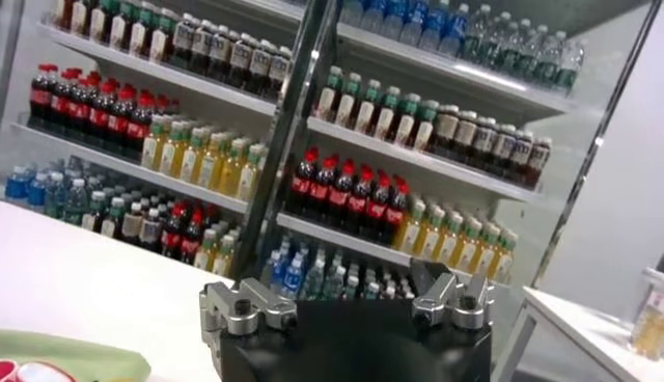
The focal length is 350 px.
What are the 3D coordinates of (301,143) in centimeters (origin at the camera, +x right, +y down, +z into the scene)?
(-12.0, -17.8, 120.1)

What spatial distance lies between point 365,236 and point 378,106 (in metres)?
0.472

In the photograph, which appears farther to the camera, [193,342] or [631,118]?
[631,118]

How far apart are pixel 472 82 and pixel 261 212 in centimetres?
87.7

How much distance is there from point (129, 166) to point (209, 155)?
28.1 centimetres

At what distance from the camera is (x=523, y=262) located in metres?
1.231

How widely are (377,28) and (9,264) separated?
1.188m

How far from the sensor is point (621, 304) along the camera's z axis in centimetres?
194.2

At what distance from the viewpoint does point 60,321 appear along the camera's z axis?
1.116 ft

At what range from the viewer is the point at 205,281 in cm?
49.0

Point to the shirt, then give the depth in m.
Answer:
(61, 358), 0.283 m

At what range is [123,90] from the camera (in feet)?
4.172

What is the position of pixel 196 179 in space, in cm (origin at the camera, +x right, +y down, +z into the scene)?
(-50.7, -5.8, 125.0)

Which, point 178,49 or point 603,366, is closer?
point 603,366

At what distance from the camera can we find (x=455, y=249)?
1.260 meters

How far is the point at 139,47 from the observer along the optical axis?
1209 mm

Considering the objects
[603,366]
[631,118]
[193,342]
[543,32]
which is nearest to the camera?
[193,342]

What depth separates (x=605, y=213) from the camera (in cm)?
181.1
